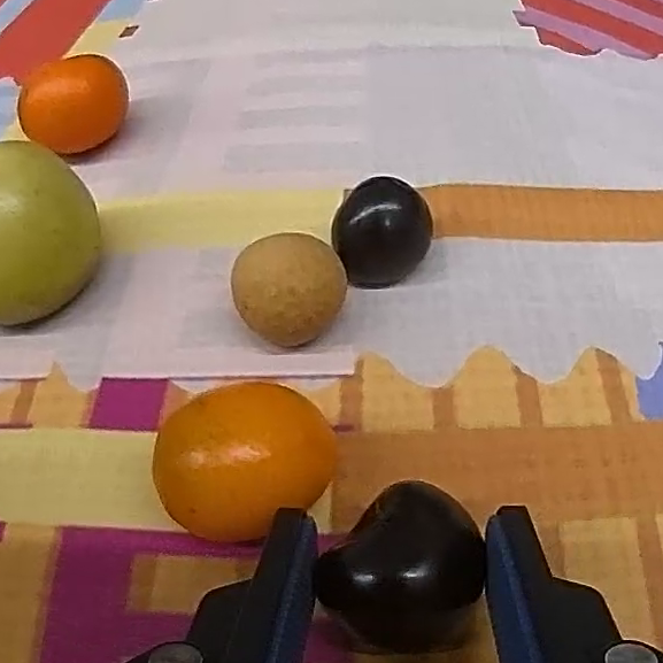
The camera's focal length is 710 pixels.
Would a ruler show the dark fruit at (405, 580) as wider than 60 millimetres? No.
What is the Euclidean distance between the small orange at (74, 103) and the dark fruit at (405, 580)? 186 millimetres.
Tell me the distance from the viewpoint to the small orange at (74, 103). 207 millimetres.
